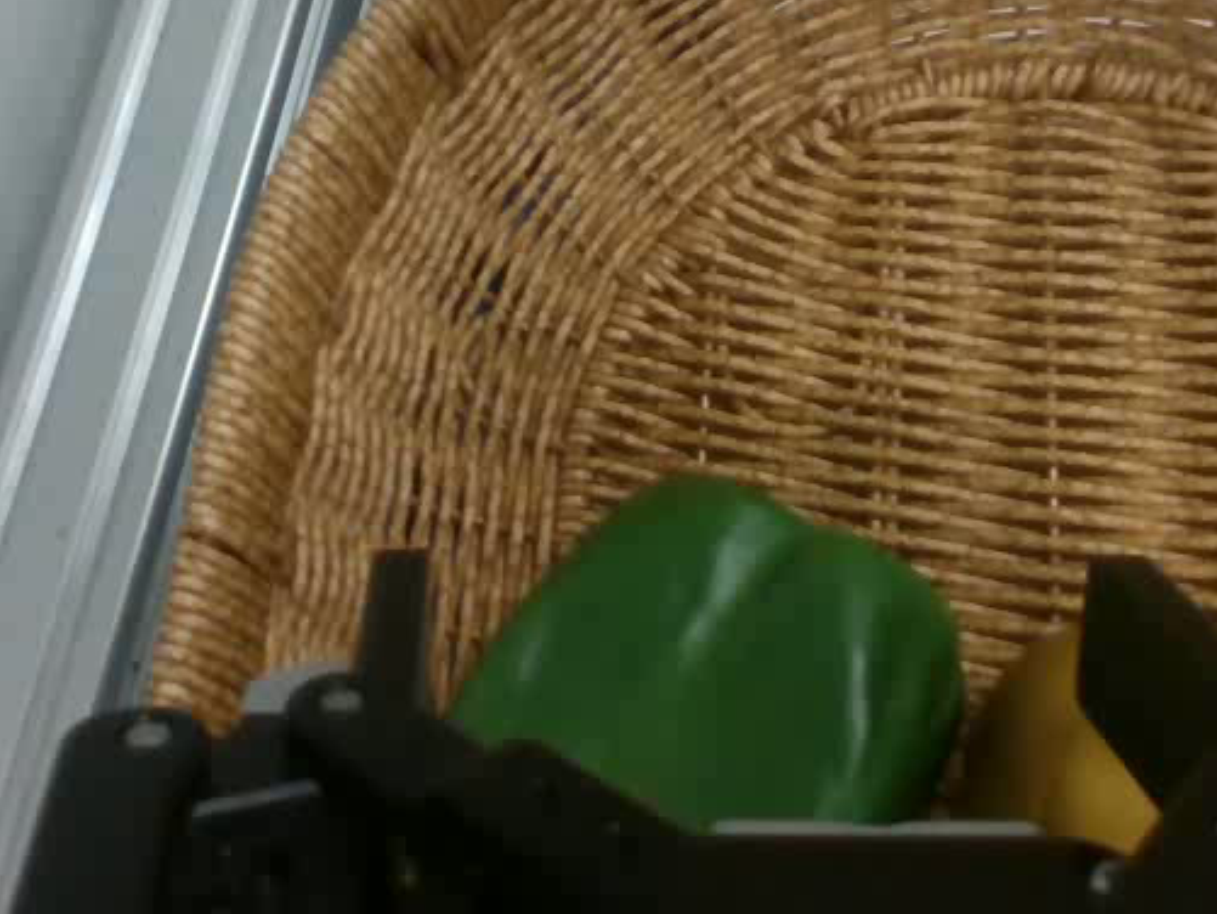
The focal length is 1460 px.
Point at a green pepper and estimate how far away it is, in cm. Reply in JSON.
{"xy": [737, 659], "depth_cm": 22.1}
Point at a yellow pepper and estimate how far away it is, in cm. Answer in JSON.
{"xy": [1033, 720], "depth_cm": 22.2}
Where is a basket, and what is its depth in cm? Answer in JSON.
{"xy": [802, 142], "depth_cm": 30.5}
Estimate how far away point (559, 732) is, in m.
0.226
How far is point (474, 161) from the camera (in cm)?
28.2
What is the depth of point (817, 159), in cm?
30.4
